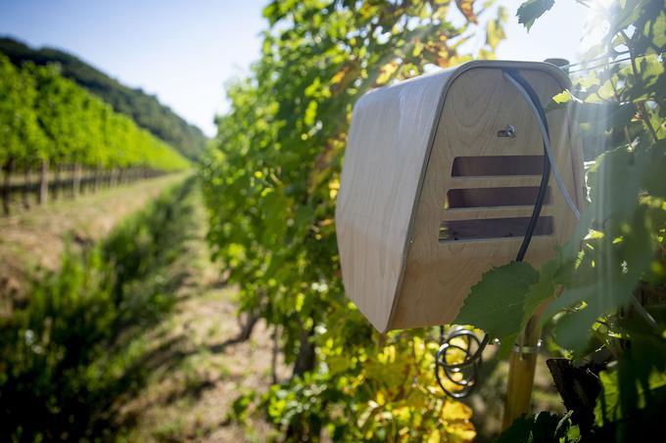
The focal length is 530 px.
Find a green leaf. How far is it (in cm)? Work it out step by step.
Location: (499, 302)
Edges: (484, 330), (521, 262)
Size in pixels = √((521 − 484)² + (330 − 262)²) = 77 px
Physical size ≈ 8.5 cm
Distance from the camera = focal length × physical size / size in pixels = 530 × 8.5 / 77 = 58.5 cm
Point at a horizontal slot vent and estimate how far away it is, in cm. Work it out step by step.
Location: (492, 229)
Edges: (440, 232), (552, 225)
Size in pixels = √((552 − 440)² + (232 − 225)²) = 112 px
Physical size ≈ 15.3 cm
Distance from the camera = focal length × physical size / size in pixels = 530 × 15.3 / 112 = 72.4 cm
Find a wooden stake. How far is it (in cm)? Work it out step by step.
Location: (524, 367)
Edges: (505, 428), (557, 287)
Size in pixels = √((557 − 505)² + (428 − 287)²) = 150 px
Physical size ≈ 26.2 cm
Distance from the camera = focal length × physical size / size in pixels = 530 × 26.2 / 150 = 92.6 cm
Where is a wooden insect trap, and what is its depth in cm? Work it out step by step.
Location: (453, 186)
Edges: (354, 301), (555, 68)
Size in pixels = √((555 − 354)² + (301 − 68)²) = 308 px
Physical size ≈ 40.1 cm
Distance from the camera = focal length × physical size / size in pixels = 530 × 40.1 / 308 = 69.0 cm
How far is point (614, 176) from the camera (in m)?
0.470
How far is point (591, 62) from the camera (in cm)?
62.9
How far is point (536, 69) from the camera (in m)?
0.643
